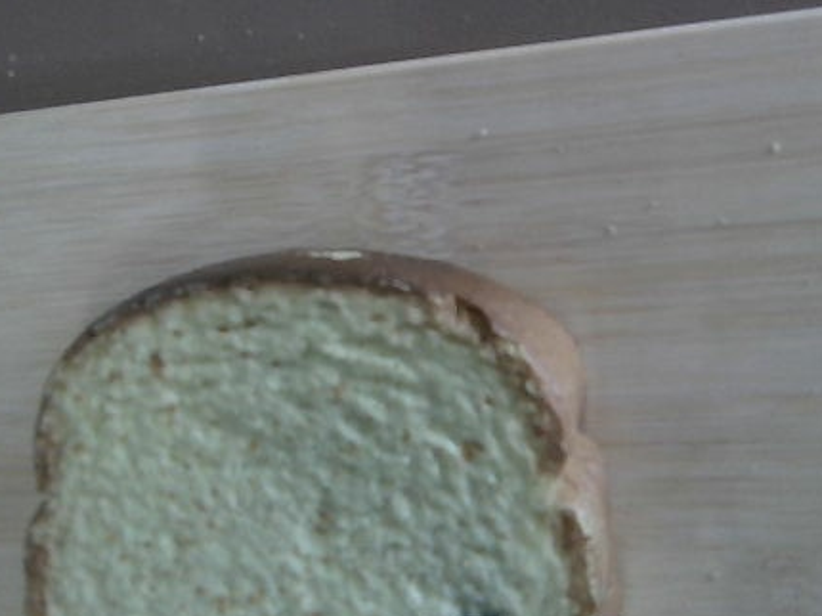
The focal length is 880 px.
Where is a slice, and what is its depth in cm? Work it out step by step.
Location: (308, 456)
Opposite edges: (37, 455), (597, 455)
Size in the image = 597 − 37 = 560 px
Actual size ≈ 9.2 cm
Distance = focal length × actual size / size in the image = 880 × 9.2 / 560 = 14.5 cm
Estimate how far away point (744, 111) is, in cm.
15.5
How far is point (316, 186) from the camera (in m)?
0.17
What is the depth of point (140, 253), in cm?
18.2
